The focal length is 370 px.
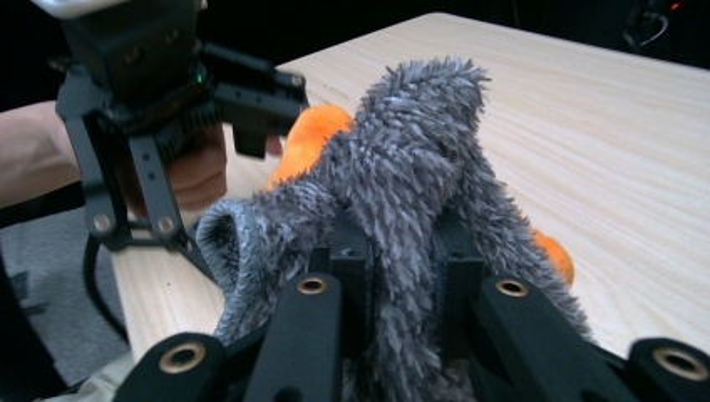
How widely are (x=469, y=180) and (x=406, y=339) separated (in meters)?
0.045

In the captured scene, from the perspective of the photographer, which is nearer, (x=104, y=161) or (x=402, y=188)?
(x=402, y=188)

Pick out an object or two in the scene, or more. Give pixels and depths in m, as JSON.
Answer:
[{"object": "fuzzy grey cloth", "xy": [402, 193], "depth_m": 0.083}]

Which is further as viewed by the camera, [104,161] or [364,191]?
[104,161]

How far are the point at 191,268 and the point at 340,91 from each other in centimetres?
29.2

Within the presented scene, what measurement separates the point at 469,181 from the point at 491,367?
1.85 inches

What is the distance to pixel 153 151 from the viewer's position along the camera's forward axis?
15.3 cm

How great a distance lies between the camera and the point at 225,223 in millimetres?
103

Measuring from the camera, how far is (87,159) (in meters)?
0.147

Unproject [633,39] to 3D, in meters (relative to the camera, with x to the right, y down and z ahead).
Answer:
(1.174, -0.678, 1.518)

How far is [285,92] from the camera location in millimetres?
196

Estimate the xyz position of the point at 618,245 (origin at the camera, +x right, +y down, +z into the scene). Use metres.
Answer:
(0.177, 0.030, 0.242)

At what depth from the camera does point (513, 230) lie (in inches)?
3.81

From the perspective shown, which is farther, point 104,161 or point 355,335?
point 104,161

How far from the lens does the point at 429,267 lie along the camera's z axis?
7.9 cm

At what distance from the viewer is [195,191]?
0.699ft

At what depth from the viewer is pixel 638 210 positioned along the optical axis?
0.263m

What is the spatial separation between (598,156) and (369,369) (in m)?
0.323
